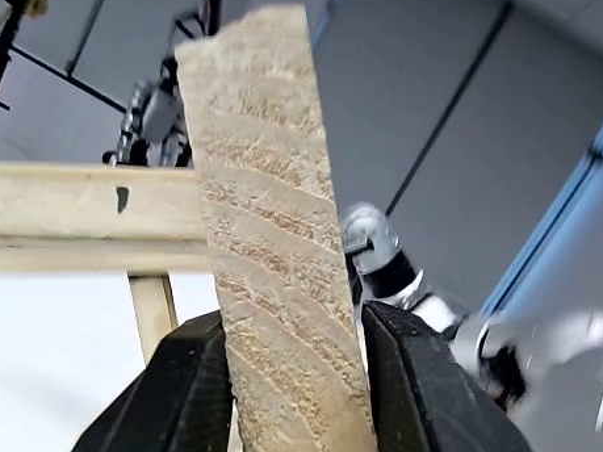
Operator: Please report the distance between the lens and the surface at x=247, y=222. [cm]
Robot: 8.7 centimetres.
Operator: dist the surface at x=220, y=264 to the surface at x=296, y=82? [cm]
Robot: 4.3 centimetres.
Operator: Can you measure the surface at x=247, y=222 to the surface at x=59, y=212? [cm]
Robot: 5.7 centimetres.
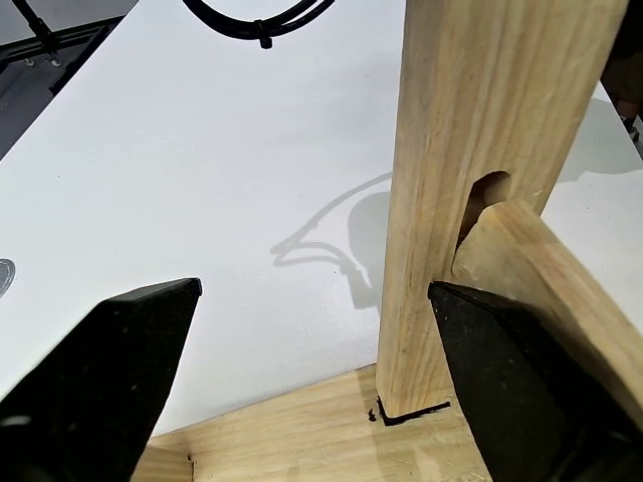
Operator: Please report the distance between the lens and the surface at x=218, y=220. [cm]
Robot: 28.5 centimetres.
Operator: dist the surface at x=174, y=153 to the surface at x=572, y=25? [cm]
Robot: 36.9 centimetres.
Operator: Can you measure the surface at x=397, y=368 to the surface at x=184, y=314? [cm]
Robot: 9.5 centimetres.
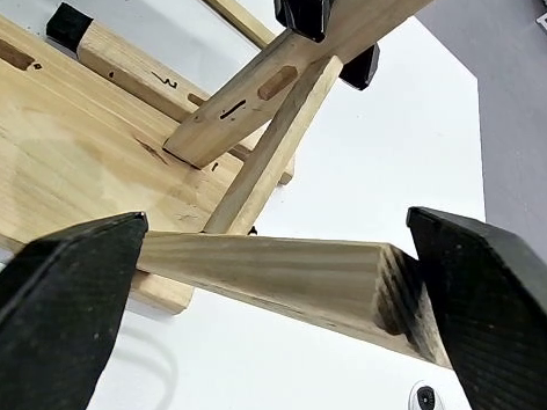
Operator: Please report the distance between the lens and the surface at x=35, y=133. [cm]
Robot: 23.2 centimetres.
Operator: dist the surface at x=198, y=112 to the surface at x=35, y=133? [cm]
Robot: 10.8 centimetres.
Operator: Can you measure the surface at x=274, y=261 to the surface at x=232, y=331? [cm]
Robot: 20.0 centimetres.
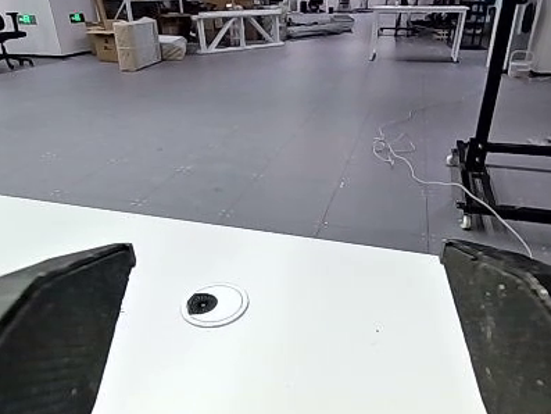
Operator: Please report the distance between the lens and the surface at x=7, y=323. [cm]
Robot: 6.0 centimetres.
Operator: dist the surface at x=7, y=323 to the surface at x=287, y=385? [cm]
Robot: 25.8 centimetres.
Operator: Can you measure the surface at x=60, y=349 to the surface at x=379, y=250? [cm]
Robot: 39.5 centimetres.
